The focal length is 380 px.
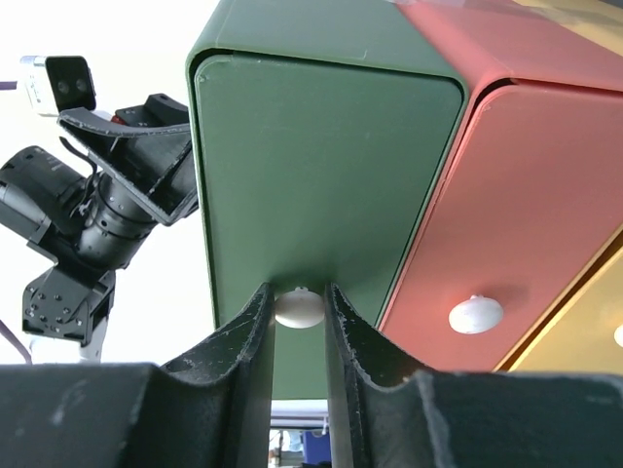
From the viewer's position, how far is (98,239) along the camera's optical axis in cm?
32.7

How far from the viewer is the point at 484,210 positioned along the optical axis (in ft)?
0.402

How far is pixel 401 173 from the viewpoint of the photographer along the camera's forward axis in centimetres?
11.2

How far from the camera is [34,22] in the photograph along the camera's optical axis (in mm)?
446

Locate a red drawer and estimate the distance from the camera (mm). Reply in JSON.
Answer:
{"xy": [506, 195], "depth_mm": 119}

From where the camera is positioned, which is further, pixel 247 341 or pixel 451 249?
pixel 451 249

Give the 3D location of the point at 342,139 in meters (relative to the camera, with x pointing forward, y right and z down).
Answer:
(0.104, 0.008, -0.026)

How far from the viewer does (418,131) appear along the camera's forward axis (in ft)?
0.339

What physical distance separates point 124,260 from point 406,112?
32.6 centimetres

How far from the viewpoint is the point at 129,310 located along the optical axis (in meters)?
0.713

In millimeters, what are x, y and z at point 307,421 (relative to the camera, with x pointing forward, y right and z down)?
(902, -10, 438)

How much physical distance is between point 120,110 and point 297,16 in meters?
0.245

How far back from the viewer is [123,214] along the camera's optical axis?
31.1 centimetres

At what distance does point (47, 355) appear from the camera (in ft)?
1.175

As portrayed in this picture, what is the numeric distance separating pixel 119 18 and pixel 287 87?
1.567 ft

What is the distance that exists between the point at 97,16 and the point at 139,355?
612 millimetres

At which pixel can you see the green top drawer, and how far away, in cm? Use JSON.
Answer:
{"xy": [321, 166], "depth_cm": 11.0}

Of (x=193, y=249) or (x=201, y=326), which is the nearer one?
(x=193, y=249)
